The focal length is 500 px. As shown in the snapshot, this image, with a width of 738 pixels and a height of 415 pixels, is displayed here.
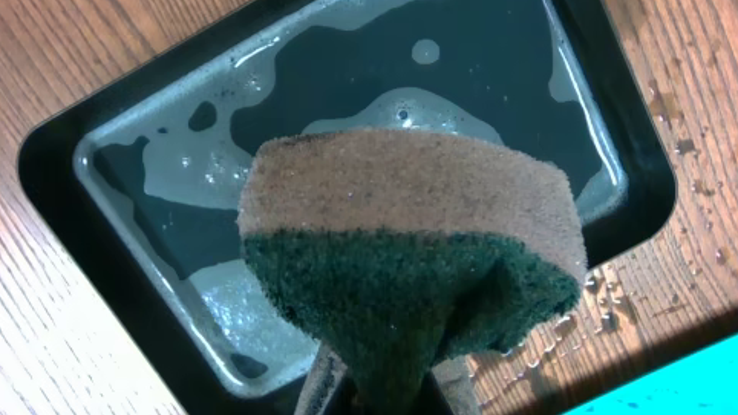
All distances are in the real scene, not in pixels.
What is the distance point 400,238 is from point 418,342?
0.65 inches

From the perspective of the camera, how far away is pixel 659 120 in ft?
0.882

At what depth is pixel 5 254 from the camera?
27.8 centimetres

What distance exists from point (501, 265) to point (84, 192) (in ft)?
0.824

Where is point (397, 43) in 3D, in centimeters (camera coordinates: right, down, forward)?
(1.5, -8.3, 25.3)

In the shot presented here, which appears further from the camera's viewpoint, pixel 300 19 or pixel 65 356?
pixel 65 356

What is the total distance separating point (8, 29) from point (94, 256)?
122 mm

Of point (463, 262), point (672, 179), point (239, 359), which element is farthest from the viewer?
point (239, 359)

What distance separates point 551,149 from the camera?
0.266 meters

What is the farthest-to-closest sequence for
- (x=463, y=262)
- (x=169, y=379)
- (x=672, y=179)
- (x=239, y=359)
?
(x=239, y=359), (x=169, y=379), (x=672, y=179), (x=463, y=262)

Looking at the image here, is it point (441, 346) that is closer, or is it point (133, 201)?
point (441, 346)

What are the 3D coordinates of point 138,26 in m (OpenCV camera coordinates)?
(-0.116, -0.091, 0.253)

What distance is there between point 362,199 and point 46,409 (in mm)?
321

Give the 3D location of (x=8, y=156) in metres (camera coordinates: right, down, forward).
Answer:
(-0.190, -0.027, 0.266)

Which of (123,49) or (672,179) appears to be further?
(123,49)

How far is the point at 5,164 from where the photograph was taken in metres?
0.267

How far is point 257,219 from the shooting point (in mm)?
73

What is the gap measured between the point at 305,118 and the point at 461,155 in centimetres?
19.5

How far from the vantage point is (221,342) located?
11.18 inches

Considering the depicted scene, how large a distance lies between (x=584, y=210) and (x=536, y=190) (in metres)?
0.216

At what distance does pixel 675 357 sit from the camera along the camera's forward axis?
298 mm

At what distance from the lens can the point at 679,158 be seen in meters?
0.273

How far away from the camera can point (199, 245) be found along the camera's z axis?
27.3 cm
